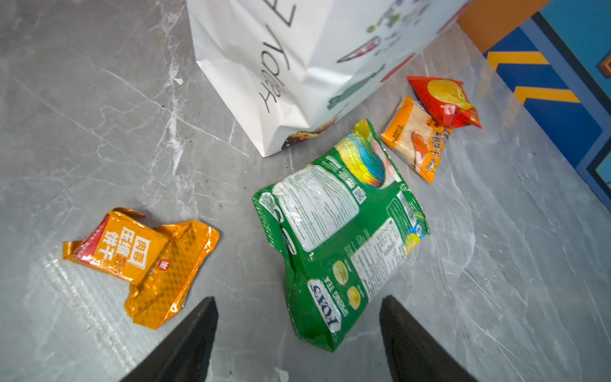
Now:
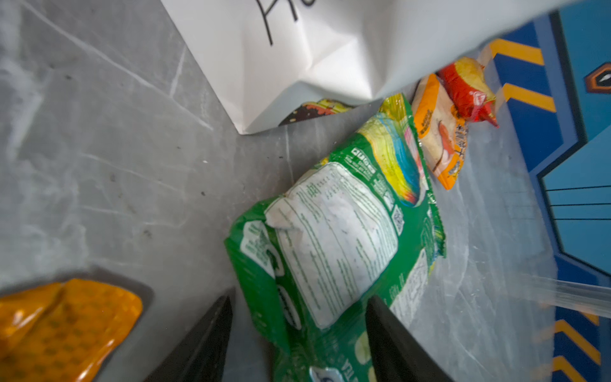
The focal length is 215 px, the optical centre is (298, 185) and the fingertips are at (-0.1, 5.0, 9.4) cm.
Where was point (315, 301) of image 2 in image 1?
[301, 235]
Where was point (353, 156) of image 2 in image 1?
[326, 160]
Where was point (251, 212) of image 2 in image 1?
[265, 188]
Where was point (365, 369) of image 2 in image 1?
[344, 288]
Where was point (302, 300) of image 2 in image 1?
[294, 234]
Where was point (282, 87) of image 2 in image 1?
[274, 129]
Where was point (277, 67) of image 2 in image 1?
[272, 122]
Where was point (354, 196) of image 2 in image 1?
[325, 181]
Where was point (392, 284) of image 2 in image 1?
[358, 234]
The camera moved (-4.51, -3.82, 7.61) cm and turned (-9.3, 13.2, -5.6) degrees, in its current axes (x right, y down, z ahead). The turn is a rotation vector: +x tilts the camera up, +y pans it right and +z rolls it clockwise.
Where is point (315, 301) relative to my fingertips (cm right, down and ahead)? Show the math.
Match in image 1: (301, 235)
Lens distortion: small
Without the rotation = (301, 235) rotated by (9.3, -13.2, 5.6) degrees = (248, 198)
Parallax in y = 198 - 301 = -103 px
Pixels from centre = 198 - 185 = 13 px
Depth = (focal length * move down - pixels from centre * move ahead) / parallax = (215 * (-3.82) - 13 * 7.61) / (-103) = (-821.3 - 98.93) / (-103) = -920.23 / (-103) = 8.9 cm
Right of the camera: about 0.7 cm
Down from the camera: about 4.6 cm
Offset = (right, down, depth) - fingertips = (0.7, 4.6, 8.9) - (-0.1, 5.0, 9.4) = (0.8, -0.4, -0.5) cm
Would closing now pinch that exact spot? yes
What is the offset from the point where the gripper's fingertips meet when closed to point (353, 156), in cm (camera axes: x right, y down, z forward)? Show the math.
Match in image 1: (326, 160)
Lens distortion: small
Without the rotation = (326, 160) rotated by (9.3, -13.2, 5.6) degrees = (280, 124)
Parallax in x = 280 - 353 = -73 px
Pixels from centre = 280 - 298 = -18 px
Depth = (focal length * move right - pixels from centre * move ahead) / parallax = (215 * (-4.51) - (-18) * 7.61) / (-73) = (-969.65 - (-136.98)) / (-73) = -832.67 / (-73) = 11.4 cm
Right of the camera: about 3.0 cm
Down from the camera: about -1.4 cm
Offset = (right, down, depth) - fingertips = (3.0, -1.4, 11.4) - (-0.1, 5.0, 9.4) = (3.1, -6.4, 2.0) cm
Would closing now pinch that exact spot? no
